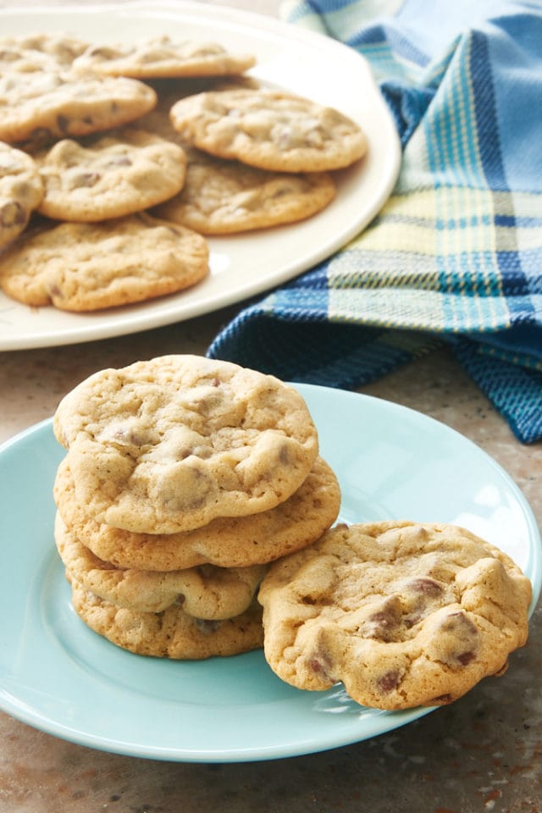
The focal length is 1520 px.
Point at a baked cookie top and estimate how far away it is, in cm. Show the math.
Pixel: (212, 536)
Opposite edges: (77, 539), (334, 521)
Size in pixels = √((334 - 77)² + (539 - 521)²) = 258 px
True size ≈ 7.6 cm
Depth = focal length · true size / size in pixels = 1520 · 7.6 / 258 = 44.8 cm
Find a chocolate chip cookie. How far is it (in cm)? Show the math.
Pixel: (394, 613)
Opposite edges: (264, 618), (528, 605)
Size in pixels = √((528 - 264)² + (618 - 605)²) = 264 px
True size ≈ 7.4 cm
Depth = focal length · true size / size in pixels = 1520 · 7.4 / 264 = 42.6 cm
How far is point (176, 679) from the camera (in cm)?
44.6
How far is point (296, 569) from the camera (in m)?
0.45
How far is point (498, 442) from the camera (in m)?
0.59
